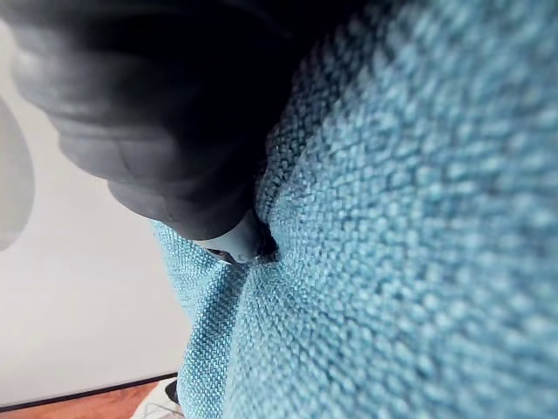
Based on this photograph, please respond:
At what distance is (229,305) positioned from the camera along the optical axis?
106mm

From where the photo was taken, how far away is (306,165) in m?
0.059

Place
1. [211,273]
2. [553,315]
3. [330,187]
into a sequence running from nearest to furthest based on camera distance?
[553,315] → [330,187] → [211,273]

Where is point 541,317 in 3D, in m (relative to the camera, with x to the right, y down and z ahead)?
(0.035, 0.013, 0.034)

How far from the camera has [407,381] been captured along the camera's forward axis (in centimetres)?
4.3

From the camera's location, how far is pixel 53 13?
0.038 m

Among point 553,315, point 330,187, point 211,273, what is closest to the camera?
point 553,315

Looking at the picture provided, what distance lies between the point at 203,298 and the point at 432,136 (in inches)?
3.91

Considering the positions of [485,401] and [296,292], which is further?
[296,292]

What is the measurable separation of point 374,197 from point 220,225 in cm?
4.4

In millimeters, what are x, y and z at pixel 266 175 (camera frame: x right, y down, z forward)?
(-1, -12, 70)

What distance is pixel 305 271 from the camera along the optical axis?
0.066 meters

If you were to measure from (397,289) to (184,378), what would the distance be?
107 mm

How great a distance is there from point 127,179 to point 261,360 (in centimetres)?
5.7

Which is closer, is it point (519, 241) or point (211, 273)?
point (519, 241)

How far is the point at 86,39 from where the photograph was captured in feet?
0.133

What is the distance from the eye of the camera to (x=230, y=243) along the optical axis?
3.30 inches

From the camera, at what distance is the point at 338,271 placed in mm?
56

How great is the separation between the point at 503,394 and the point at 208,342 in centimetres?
9.6

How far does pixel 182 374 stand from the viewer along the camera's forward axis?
0.115 meters

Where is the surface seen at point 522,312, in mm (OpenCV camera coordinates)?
(34, 13, 35)

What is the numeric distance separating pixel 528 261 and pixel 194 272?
0.105m

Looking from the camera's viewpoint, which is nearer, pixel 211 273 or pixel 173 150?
pixel 173 150
